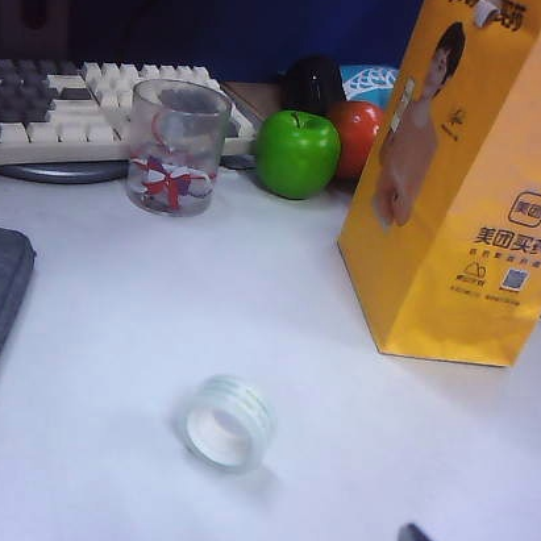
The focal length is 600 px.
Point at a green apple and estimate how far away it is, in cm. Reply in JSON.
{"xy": [298, 145], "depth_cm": 53.7}
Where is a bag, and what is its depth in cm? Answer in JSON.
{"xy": [499, 169], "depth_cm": 32.4}
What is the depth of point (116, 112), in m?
0.55
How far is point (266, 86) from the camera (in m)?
0.75
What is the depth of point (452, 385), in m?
0.39
